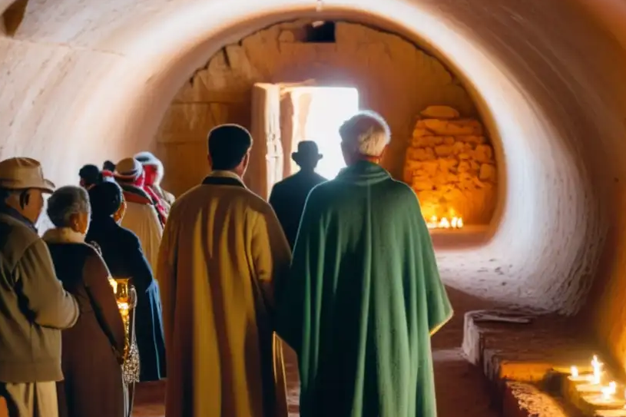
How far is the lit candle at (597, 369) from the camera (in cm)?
541.4
